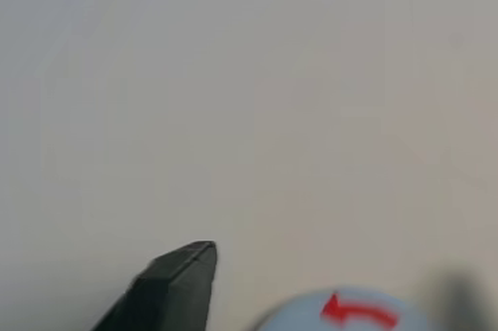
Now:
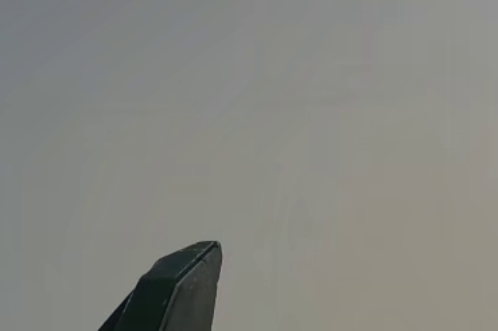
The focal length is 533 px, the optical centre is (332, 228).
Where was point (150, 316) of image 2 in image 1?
on the gripper
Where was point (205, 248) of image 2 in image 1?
on the gripper
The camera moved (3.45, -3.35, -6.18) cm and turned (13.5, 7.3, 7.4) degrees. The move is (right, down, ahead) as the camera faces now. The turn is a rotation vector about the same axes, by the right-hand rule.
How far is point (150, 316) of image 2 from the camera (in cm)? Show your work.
Same point in image 1: it moves with the camera, so can't triangulate
Depth by eye ≈ 9.1 cm
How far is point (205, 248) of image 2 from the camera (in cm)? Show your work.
Same point in image 1: it moves with the camera, so can't triangulate
Depth by eye ≈ 11.7 cm
